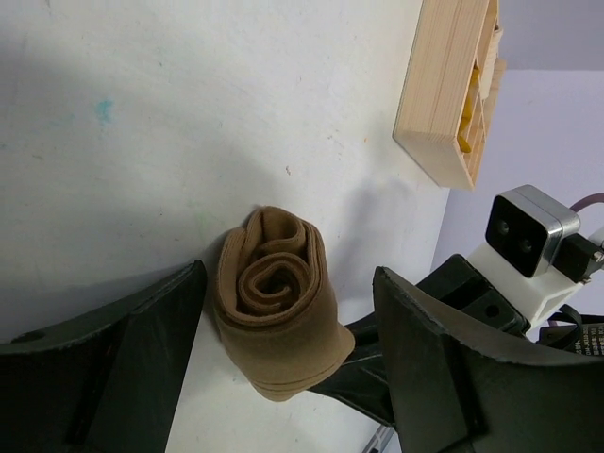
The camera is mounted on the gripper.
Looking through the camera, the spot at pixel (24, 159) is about 3 in away.
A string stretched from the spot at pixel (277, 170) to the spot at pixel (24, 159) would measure 4 in.
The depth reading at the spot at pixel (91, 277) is 4 in.
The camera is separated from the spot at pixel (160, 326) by 4 in.
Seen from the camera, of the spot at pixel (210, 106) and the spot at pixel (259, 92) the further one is the spot at pixel (259, 92).
